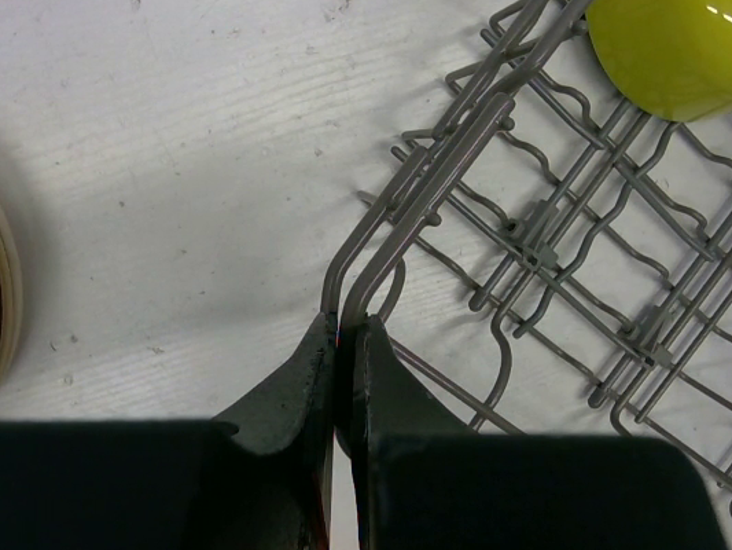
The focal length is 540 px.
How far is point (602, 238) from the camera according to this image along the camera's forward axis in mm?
245

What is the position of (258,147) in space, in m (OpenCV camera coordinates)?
(-0.041, -0.049, 0.205)

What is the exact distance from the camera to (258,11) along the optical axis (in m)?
0.195

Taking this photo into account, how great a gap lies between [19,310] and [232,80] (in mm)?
109

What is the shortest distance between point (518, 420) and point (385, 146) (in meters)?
0.144

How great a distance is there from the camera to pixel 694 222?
0.253 m

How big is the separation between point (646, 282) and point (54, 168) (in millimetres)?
259

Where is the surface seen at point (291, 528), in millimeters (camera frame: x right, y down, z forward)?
(-9, 29, 63)

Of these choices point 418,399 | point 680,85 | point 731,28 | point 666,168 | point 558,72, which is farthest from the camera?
point 666,168

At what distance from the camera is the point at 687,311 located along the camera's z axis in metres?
0.260

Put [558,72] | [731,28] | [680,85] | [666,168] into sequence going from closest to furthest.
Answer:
[731,28] → [680,85] → [558,72] → [666,168]

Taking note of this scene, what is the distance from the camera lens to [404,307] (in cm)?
23.1

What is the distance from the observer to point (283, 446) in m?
0.067

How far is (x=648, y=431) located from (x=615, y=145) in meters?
0.149

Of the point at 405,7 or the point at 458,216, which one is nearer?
the point at 405,7

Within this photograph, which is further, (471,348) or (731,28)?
(471,348)

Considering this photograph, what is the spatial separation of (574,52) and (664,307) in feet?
0.422

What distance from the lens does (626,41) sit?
19.8 centimetres

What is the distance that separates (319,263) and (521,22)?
0.128 m

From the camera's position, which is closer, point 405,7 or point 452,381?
point 405,7

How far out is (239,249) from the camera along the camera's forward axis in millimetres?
212

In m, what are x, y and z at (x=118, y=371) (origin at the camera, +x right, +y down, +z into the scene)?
(-0.097, 0.038, 0.212)

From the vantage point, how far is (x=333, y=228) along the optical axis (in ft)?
0.715
